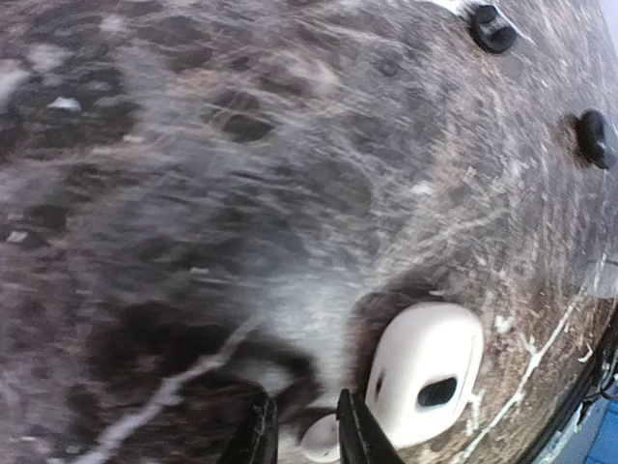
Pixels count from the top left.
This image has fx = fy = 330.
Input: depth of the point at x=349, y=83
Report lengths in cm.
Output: 9.7
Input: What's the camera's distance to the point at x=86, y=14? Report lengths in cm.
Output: 6.3
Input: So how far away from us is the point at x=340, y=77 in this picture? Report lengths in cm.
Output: 9.5
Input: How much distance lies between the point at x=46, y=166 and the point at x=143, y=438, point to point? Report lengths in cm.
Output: 8.1
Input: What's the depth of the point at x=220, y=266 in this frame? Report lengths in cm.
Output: 8.6
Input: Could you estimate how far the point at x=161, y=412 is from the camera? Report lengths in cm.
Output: 8.2
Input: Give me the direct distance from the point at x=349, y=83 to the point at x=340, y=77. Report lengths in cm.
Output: 0.3
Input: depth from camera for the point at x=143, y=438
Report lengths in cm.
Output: 7.9
